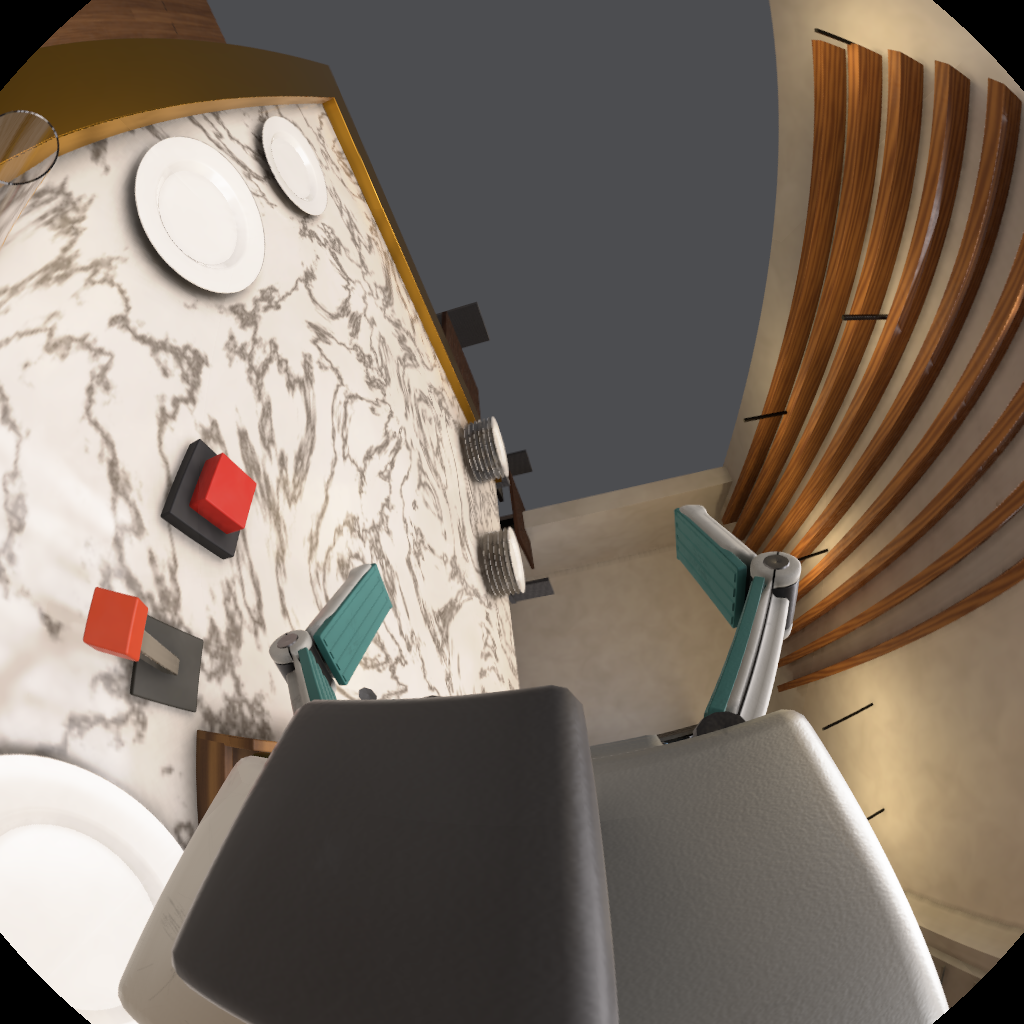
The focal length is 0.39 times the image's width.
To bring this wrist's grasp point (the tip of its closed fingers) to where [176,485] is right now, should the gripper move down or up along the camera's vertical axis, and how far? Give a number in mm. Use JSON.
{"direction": "up", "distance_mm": 48}

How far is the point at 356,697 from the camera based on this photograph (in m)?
0.511

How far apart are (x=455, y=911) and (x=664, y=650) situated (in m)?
5.846

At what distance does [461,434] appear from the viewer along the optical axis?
1.625 metres

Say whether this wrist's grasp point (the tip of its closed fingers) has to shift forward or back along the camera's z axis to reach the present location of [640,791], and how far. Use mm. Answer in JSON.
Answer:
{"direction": "back", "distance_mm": 132}

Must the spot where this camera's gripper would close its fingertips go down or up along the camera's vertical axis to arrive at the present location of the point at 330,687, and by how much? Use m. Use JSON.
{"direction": "down", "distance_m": 0.040}

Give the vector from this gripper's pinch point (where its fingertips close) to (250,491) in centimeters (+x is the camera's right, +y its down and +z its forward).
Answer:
(-27.0, -4.4, 17.3)

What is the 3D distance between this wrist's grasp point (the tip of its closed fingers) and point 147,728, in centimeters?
33.6

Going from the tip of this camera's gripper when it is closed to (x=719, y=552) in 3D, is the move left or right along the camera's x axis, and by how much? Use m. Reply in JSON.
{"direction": "right", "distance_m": 0.064}

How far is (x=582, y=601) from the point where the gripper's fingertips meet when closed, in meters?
5.852

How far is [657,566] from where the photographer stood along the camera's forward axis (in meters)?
5.767

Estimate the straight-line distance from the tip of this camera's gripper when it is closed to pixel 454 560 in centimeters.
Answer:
100.8

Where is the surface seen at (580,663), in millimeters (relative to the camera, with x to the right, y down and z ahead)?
(967, 2138, 5307)

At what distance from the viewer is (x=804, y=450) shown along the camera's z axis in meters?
2.562

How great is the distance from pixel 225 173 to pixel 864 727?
175.03 inches

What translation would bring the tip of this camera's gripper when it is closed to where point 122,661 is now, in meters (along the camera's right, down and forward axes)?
(-0.312, 0.094, 0.019)

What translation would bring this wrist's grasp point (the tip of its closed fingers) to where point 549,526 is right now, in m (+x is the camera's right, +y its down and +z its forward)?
(0.459, 0.157, 4.762)

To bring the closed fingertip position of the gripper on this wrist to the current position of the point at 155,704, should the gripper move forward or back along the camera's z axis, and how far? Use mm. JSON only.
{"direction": "forward", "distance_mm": 37}

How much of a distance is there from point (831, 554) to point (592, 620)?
3.677 metres

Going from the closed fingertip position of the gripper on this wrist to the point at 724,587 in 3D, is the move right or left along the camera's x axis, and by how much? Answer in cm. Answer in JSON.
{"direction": "right", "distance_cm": 6.6}
